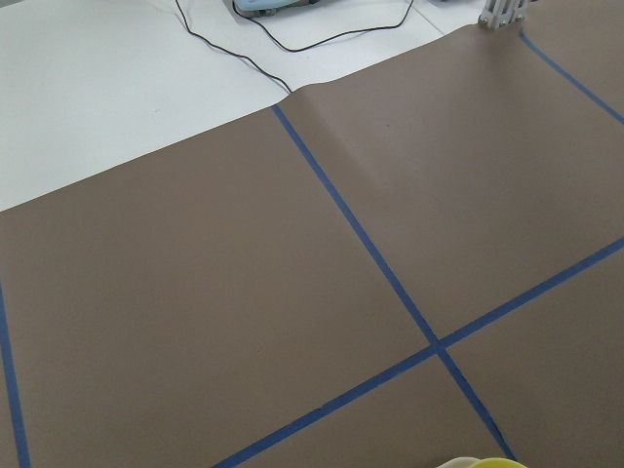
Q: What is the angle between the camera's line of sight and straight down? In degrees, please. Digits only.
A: 31
